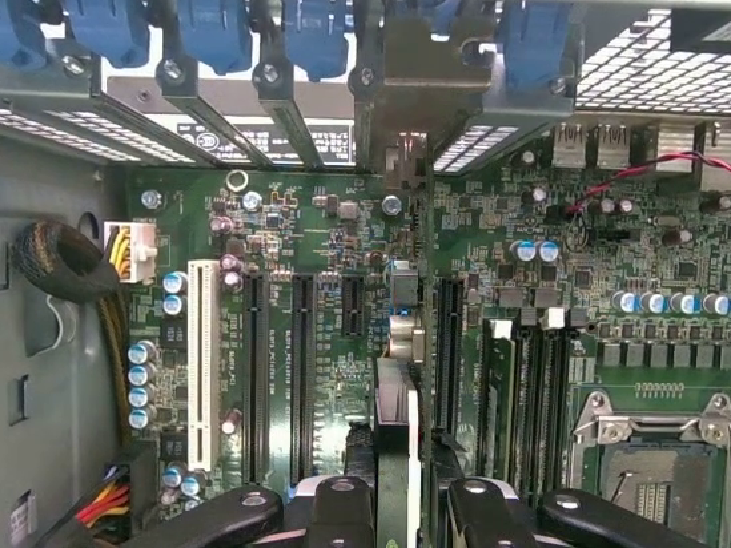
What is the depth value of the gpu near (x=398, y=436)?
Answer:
Around 13.1 cm.
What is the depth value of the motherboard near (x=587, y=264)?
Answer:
Around 22.3 cm.
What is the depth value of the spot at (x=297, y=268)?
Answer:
Around 22.2 cm.
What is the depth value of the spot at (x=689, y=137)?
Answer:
Around 19.3 cm.
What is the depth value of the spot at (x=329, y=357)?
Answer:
Around 22.4 cm.
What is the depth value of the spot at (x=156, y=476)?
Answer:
Around 21.8 cm.
